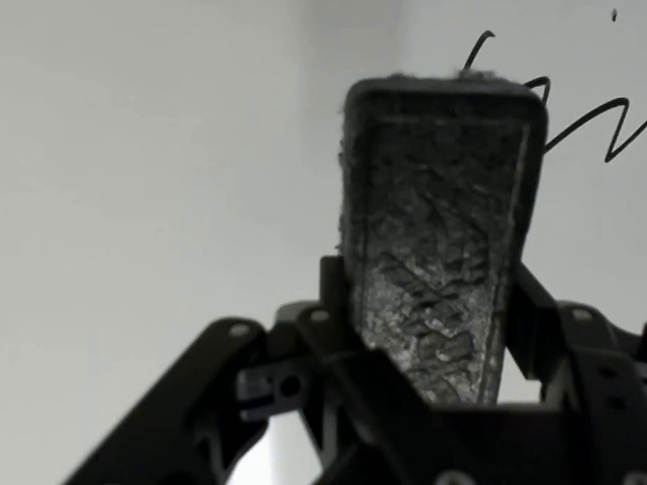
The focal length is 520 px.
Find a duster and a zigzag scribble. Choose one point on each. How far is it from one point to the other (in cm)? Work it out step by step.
Duster: pixel (439, 206), depth: about 13.1 cm
Zigzag scribble: pixel (621, 124), depth: about 31.2 cm
Offset across the image: about 16.0 cm
Depth offset = 31.2 - 13.1 = 18.1 cm
Straight-line distance = sqrt(offset across the image^2 + depth offset^2) = sqrt(16.0^2 + 18.1^2) = 24.2 cm
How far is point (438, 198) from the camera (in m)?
0.130
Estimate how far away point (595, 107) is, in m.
0.312
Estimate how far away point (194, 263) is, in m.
0.308
